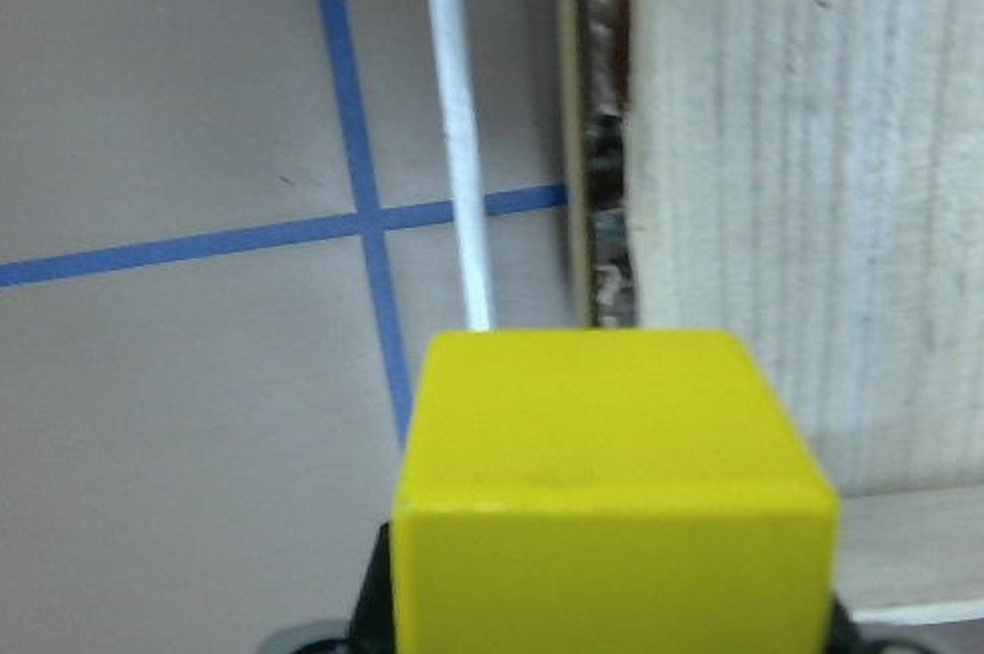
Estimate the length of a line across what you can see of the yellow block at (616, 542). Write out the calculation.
Physical size ≈ 5.1 cm
Endpoints: (392, 542), (831, 542)
Size in pixels = 831 − 392 = 439 px
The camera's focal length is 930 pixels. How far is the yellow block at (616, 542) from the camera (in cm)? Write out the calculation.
Depth = focal length × physical size ÷ size in pixels = 930 × 5.1 ÷ 439 = 10.8 cm
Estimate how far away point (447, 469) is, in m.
0.112
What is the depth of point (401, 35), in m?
0.368
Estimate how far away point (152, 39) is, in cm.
35.6
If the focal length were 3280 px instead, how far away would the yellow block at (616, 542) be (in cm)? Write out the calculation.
Depth = focal length × physical size ÷ size in pixels = 3280 × 5.1 ÷ 439 = 38.1 cm
